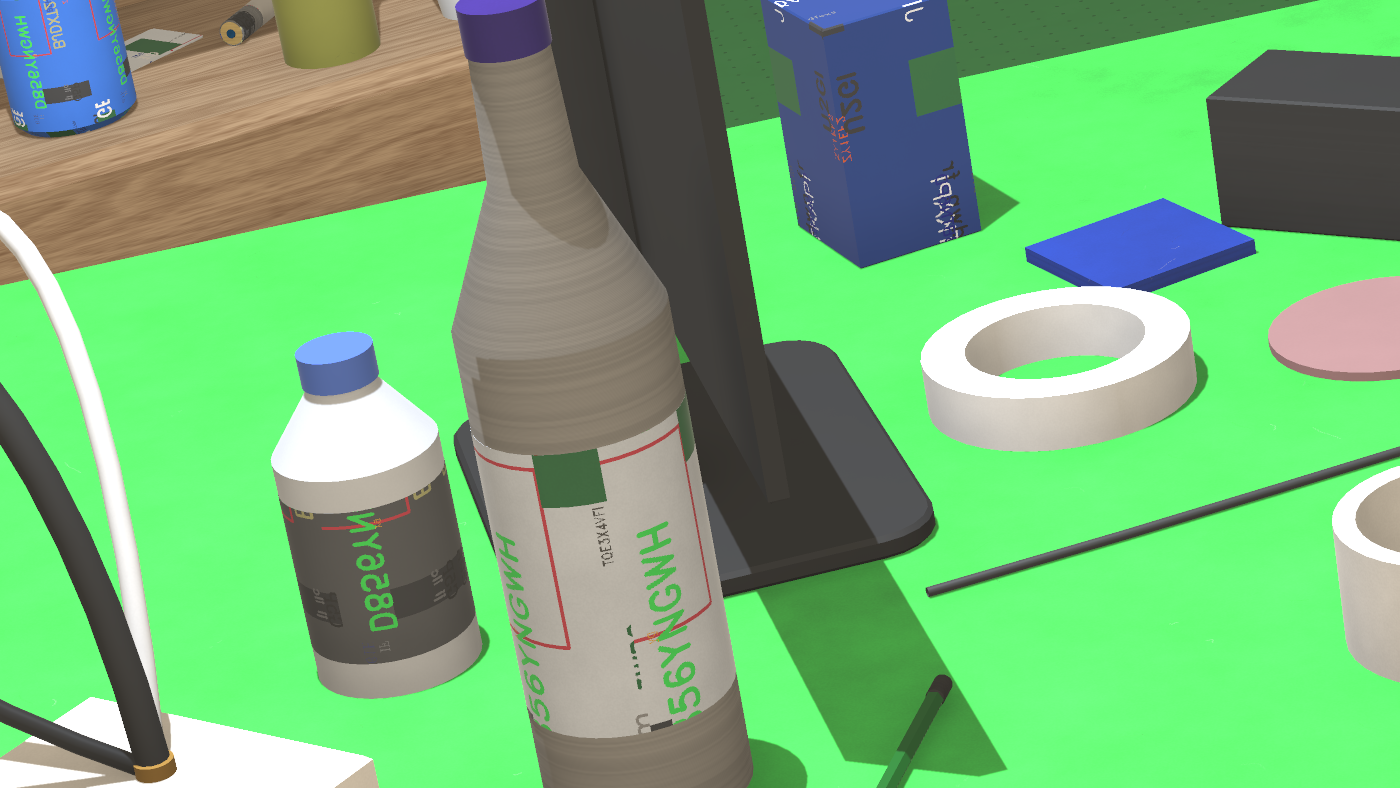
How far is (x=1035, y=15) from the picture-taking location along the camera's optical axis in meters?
4.727

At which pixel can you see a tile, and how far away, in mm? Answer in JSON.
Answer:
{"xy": [1141, 248], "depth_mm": 1965}

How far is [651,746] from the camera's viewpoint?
154.8 cm

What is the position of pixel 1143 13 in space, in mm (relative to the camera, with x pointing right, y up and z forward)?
(469, 403, 4676)

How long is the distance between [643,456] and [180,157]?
1.715 m

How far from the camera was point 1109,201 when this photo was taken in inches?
80.41

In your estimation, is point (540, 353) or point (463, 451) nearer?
point (540, 353)

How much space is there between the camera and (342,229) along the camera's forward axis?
2.176m

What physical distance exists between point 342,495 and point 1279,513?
1.191ft

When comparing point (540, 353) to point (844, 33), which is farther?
point (844, 33)

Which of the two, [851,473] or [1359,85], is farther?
[1359,85]

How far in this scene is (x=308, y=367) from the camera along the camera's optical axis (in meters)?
1.662

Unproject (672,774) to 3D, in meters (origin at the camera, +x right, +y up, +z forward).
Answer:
(-0.010, -0.134, 1.554)

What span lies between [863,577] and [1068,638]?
10.8cm

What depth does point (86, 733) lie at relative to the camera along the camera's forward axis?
148.8cm

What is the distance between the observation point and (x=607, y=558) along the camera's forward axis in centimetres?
151.9

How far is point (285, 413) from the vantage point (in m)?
1.972

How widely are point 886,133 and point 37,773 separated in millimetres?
660
